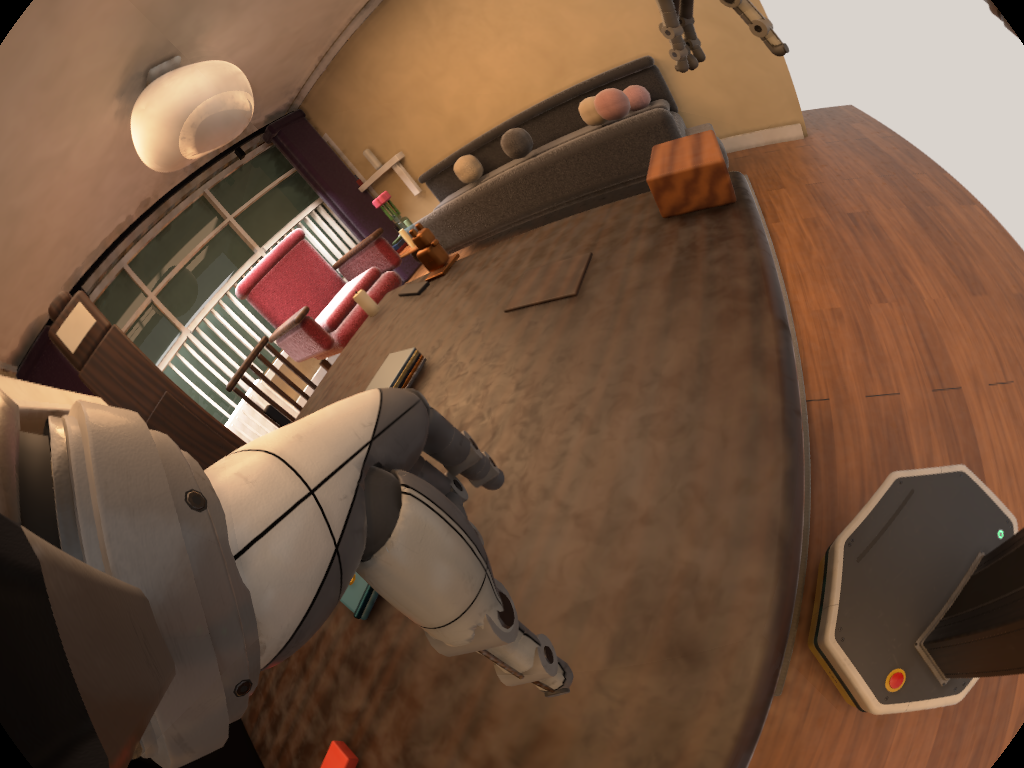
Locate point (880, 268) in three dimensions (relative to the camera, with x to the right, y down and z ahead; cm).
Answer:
(161.0, -50.4, 98.3)

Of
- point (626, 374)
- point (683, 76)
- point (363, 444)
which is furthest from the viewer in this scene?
point (683, 76)

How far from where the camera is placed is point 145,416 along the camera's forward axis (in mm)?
1380

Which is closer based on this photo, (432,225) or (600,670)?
(600,670)

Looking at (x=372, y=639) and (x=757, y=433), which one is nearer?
(x=757, y=433)

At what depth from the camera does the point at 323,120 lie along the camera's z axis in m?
3.33

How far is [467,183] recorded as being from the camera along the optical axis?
3.19m

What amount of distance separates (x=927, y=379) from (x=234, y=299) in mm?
5026

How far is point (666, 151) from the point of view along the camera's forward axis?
1.970 feet

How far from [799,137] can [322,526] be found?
363.8 cm

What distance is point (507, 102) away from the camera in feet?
8.97

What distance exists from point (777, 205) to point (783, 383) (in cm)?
212.8

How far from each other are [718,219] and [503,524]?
0.58 m

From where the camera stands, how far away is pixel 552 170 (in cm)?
228.6

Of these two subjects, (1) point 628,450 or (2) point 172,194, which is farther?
(2) point 172,194

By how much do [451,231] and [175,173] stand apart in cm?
312.9

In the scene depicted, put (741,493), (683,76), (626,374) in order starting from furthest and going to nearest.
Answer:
(683,76) > (626,374) > (741,493)

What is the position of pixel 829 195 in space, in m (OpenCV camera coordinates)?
(1.859, -1.104, 1.396)

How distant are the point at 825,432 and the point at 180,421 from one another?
299.6cm

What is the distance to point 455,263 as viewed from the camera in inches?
43.63

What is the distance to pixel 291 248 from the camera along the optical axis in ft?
9.87

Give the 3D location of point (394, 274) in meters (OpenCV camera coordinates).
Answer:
(-1.042, -0.971, 3.075)

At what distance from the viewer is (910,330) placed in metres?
0.78
